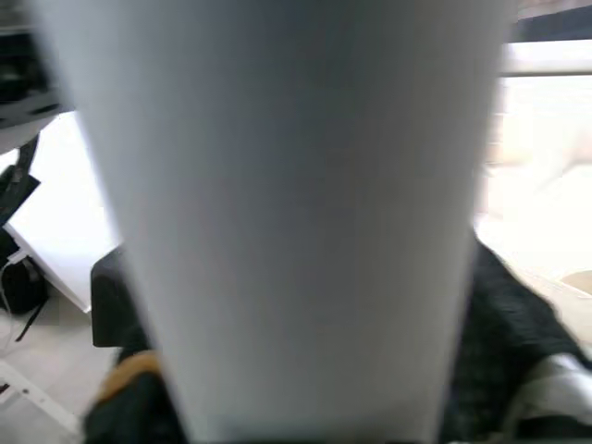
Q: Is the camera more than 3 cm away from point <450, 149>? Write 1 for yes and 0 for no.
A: 1
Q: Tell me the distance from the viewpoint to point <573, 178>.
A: 28.9 cm
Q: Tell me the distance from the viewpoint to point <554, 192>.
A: 27.9 cm
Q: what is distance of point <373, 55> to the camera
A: 3.9 cm
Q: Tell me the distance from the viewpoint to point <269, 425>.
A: 6.2 cm
